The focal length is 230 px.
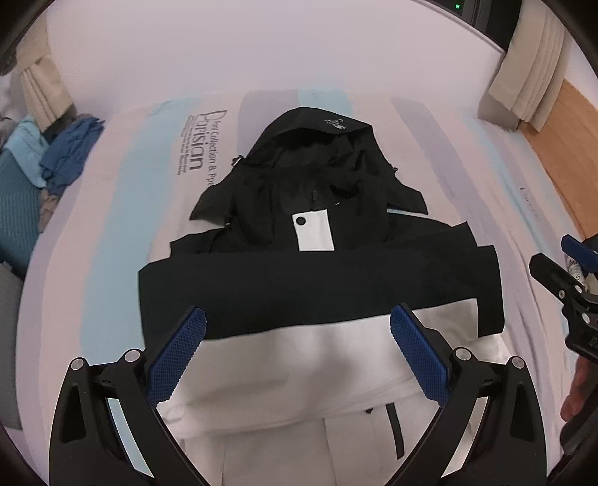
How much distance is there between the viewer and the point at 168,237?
0.327m

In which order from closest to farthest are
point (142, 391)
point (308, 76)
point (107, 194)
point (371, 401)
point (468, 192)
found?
1. point (142, 391)
2. point (371, 401)
3. point (107, 194)
4. point (468, 192)
5. point (308, 76)

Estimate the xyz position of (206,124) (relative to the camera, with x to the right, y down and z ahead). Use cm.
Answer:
(-20.6, -27.5, 44.6)

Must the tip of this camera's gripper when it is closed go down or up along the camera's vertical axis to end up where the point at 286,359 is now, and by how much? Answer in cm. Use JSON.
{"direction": "down", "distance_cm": 7.1}

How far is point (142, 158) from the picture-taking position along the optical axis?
1.325ft

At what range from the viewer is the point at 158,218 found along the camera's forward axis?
0.343 meters

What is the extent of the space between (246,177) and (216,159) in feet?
0.401

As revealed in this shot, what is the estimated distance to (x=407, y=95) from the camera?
61.3 centimetres

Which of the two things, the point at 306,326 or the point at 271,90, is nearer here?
the point at 306,326

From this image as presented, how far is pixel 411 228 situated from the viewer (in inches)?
13.24

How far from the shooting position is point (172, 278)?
0.254 meters

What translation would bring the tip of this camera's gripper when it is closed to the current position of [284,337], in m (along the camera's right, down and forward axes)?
(-0.012, 0.051, 0.072)

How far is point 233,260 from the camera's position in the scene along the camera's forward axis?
10.42 inches

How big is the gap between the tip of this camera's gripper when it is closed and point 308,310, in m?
0.104

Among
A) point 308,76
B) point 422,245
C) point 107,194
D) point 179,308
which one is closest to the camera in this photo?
point 179,308

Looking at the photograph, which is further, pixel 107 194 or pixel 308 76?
pixel 308 76

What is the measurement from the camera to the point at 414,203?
1.289ft

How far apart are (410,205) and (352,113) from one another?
30.6cm

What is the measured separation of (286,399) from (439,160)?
0.586m

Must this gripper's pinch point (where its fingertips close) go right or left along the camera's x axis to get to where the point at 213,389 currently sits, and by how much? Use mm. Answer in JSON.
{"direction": "left", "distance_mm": 77}

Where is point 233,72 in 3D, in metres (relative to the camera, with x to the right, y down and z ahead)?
(-0.176, -0.483, 0.495)

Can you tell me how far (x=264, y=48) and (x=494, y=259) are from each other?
70.3 cm

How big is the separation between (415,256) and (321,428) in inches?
9.48

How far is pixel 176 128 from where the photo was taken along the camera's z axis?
0.444m

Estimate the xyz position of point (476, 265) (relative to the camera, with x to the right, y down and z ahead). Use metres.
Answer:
(0.265, 0.029, 0.265)

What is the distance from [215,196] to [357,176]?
21.9 cm

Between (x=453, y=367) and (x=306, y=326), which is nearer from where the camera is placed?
(x=453, y=367)
